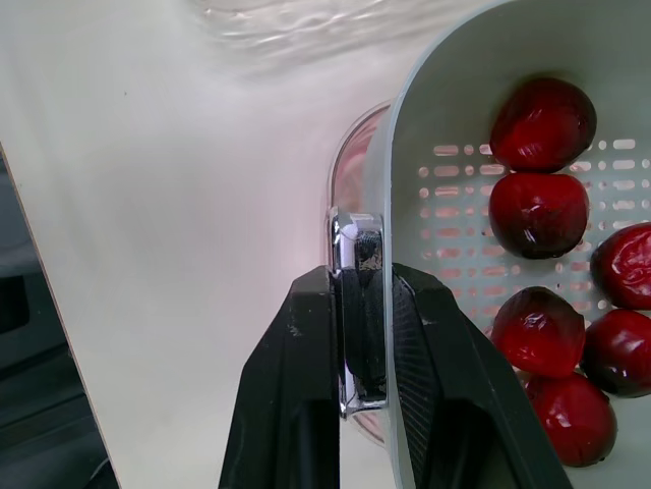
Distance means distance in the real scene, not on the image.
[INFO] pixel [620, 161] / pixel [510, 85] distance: 5.7 cm.
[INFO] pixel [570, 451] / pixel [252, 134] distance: 20.7 cm.
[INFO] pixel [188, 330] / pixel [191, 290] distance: 2.4 cm.
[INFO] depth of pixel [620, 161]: 14.4 cm.
